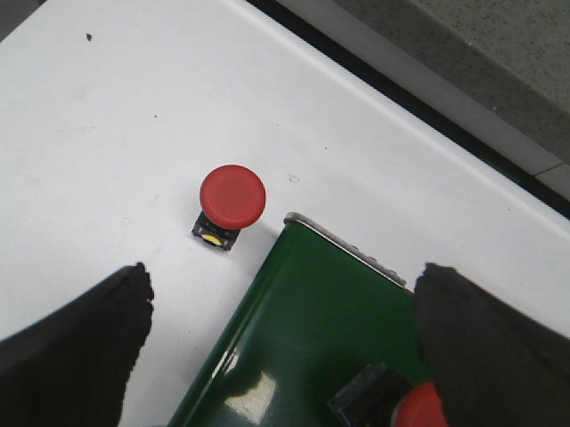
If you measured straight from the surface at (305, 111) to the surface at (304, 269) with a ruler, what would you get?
15.9 centimeters
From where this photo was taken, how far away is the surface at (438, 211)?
36.5 centimeters
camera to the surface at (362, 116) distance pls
37.5 centimeters
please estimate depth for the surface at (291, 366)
23.4 centimeters
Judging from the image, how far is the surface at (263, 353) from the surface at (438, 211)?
20.5 centimeters
